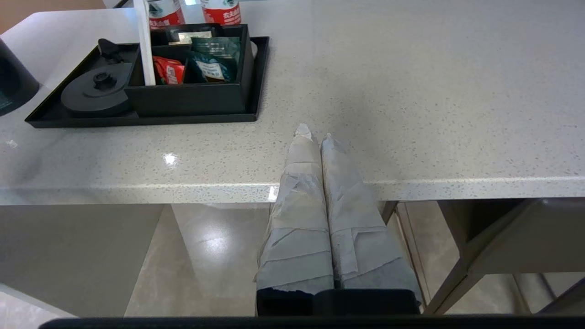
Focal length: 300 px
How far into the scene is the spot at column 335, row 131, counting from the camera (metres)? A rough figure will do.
I'd say 0.41 metres.
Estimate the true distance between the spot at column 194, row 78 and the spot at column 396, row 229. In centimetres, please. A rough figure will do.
Straight line: 103 centimetres.
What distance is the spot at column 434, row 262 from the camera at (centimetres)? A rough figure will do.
I'd estimate 112 centimetres.
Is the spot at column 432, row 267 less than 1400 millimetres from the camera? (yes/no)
yes
